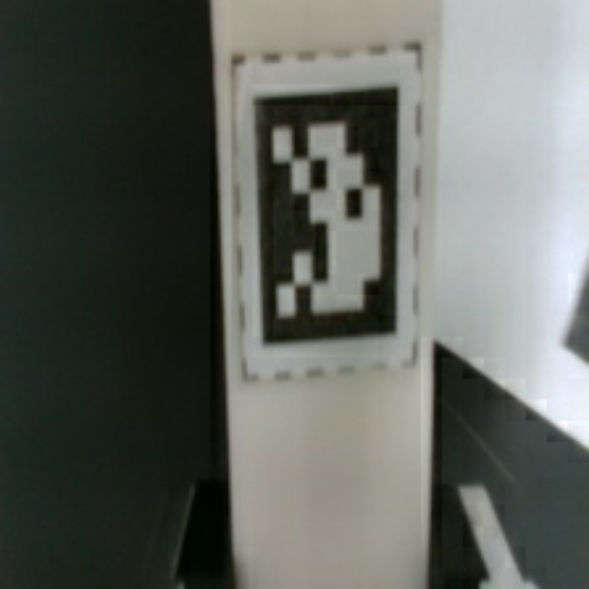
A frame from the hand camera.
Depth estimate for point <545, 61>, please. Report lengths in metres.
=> 0.096 metres
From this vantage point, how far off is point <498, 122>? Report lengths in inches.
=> 3.8 inches
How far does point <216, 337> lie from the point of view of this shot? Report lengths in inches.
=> 4.0 inches
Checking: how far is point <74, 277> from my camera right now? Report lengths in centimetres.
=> 9.7 centimetres
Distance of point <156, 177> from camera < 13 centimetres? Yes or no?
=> yes
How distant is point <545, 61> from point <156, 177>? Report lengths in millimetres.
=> 91 millimetres
